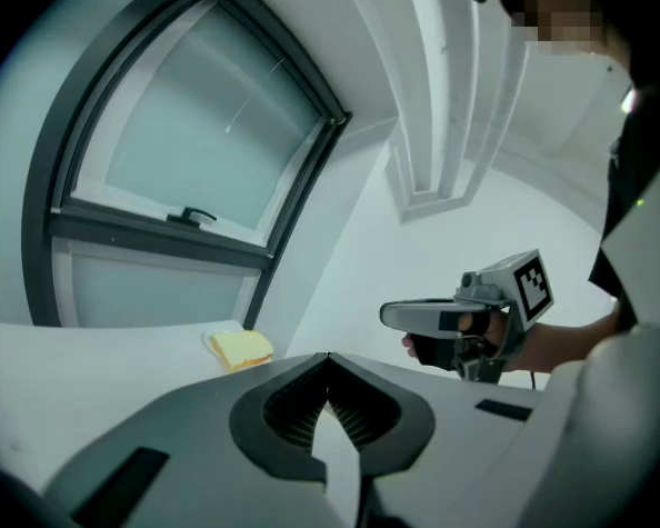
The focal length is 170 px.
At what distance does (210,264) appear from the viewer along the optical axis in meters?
0.614

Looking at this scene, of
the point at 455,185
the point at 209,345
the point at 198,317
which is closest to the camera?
the point at 209,345

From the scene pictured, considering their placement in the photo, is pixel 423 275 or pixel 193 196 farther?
pixel 423 275

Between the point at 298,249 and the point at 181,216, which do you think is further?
the point at 298,249

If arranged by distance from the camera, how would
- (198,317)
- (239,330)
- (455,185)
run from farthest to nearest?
(455,185) → (198,317) → (239,330)

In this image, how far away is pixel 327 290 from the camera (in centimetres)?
77.0

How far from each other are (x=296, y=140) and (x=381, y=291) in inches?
52.38

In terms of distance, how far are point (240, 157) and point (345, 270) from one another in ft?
2.230

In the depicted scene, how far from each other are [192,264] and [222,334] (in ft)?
1.198

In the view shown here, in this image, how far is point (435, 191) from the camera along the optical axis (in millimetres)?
1391

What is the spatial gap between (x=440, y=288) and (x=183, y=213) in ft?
5.580

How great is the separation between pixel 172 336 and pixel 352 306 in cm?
140.9

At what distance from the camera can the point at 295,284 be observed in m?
0.744

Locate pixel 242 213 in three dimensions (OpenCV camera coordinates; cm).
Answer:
(-37.1, -21.7, 65.3)

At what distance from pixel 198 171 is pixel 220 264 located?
384 mm

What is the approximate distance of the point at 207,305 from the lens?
0.671 metres

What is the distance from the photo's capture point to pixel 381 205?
38.72 inches

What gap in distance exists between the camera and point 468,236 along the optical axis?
1.220m

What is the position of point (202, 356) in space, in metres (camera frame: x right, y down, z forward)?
(-0.283, 0.206, 0.289)

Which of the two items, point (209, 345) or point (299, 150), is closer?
point (209, 345)

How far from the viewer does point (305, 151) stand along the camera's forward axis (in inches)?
28.61

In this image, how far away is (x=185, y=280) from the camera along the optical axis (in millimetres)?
546

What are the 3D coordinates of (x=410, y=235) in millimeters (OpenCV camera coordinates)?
(739, -267, 1453)
